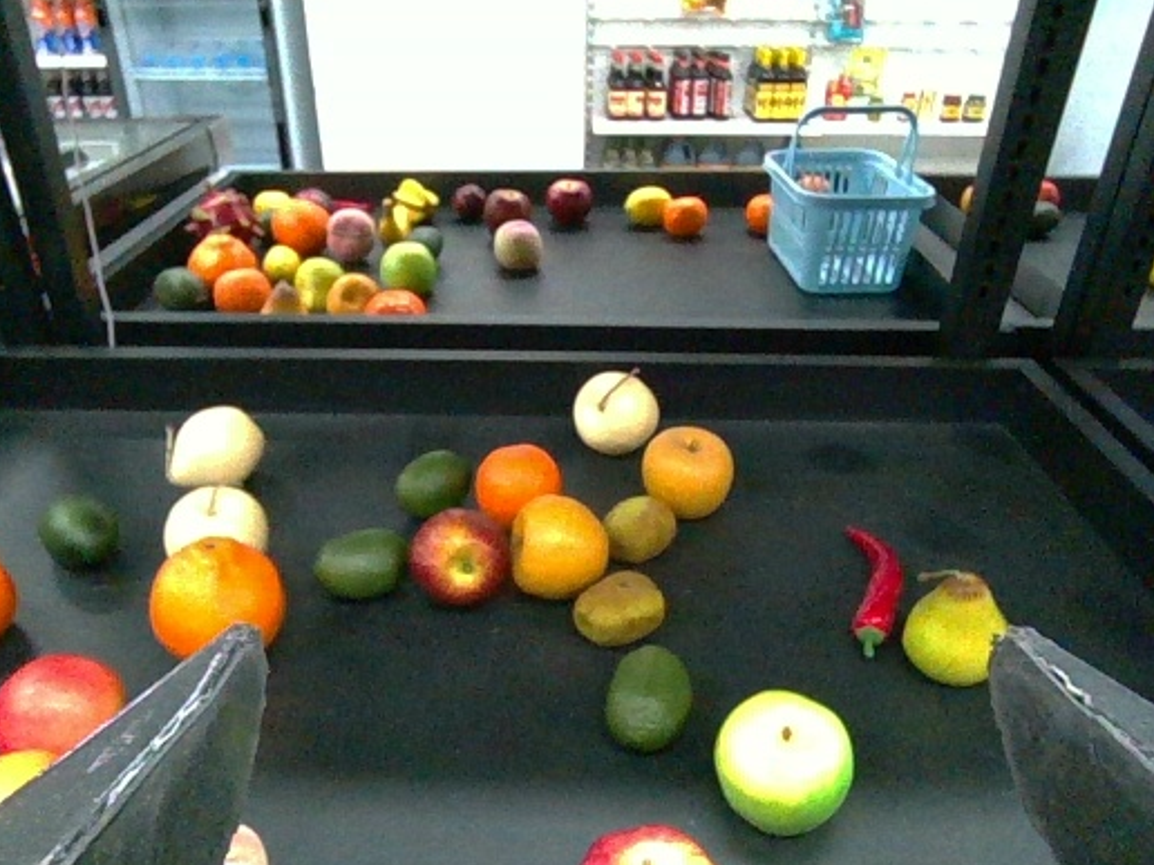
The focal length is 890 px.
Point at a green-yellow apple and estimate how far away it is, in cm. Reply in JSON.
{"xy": [783, 761], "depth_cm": 52.6}
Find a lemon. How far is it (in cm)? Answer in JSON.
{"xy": [956, 626], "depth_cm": 63.0}
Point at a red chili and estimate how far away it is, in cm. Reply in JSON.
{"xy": [877, 586], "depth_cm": 71.7}
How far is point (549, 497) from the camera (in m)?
0.747
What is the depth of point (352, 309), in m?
1.199
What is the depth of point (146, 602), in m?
0.728
